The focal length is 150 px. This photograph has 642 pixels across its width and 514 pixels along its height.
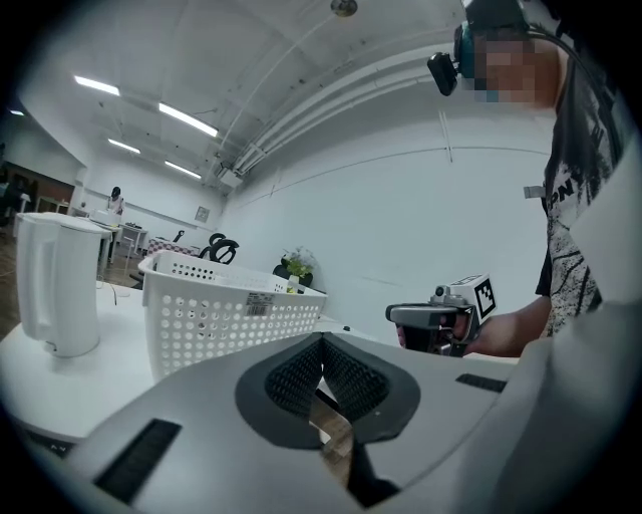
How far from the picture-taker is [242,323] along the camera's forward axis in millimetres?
204

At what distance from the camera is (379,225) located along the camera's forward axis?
107.7cm

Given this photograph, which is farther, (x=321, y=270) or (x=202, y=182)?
(x=202, y=182)

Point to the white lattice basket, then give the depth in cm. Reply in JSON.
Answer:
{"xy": [227, 314], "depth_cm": 18.5}

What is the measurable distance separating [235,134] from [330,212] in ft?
11.242

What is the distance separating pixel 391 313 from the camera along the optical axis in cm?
20.4

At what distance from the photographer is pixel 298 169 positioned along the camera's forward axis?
212.5 centimetres

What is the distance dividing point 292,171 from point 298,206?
0.875 m

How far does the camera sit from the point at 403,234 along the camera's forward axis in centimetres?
94.3

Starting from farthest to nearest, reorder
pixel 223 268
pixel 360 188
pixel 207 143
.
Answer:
pixel 207 143 > pixel 360 188 > pixel 223 268

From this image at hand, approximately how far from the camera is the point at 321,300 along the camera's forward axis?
33.8 centimetres

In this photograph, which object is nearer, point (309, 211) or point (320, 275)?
point (320, 275)

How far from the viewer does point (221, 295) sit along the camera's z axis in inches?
6.89

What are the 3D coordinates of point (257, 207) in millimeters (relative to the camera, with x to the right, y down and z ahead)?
(-1260, -1030, 2816)

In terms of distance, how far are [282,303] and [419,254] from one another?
0.913m

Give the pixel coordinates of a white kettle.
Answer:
[55, 290]

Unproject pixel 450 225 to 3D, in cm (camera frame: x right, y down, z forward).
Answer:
(79.8, -20.5, 74.9)

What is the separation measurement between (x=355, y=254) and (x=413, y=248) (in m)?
0.427

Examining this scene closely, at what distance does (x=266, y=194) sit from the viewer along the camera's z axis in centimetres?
267.8
